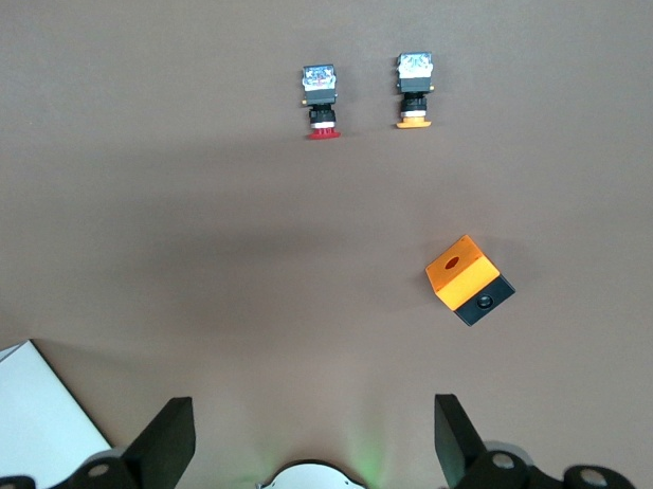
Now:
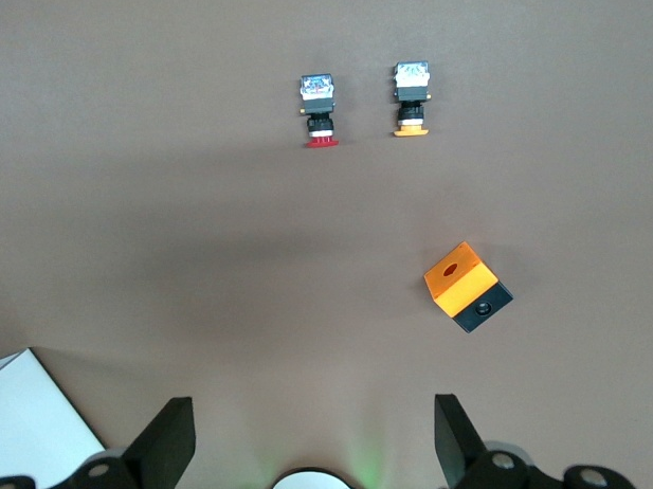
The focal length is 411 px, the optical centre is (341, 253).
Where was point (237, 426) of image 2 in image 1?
[238, 418]
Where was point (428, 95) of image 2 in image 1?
[431, 87]
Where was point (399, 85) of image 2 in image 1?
[402, 76]
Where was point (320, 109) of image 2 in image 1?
[321, 100]
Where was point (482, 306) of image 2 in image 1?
[483, 299]
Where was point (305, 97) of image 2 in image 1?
[307, 88]
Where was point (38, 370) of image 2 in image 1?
[39, 362]
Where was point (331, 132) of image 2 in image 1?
[333, 124]
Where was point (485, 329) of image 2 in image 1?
[486, 323]
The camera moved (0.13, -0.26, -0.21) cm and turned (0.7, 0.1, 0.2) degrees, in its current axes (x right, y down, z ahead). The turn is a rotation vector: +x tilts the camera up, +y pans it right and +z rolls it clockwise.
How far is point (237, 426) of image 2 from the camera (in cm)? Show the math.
Same point in image 1: (238, 418)
Lens distortion: small
Without the rotation = (238, 418) rotated by (-0.7, -0.1, -0.2) degrees = (237, 424)
Parallax in y = 424 - 426 = -2 px, too small to triangulate
Estimated depth: about 65.2 cm
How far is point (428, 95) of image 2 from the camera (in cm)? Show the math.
Same point in image 1: (431, 87)
Lens distortion: small
Without the rotation = (431, 87) rotated by (-0.7, -0.1, -0.2) degrees = (429, 93)
Parallax in y = 93 - 95 = -2 px, too small to triangulate
Estimated depth: about 45.3 cm
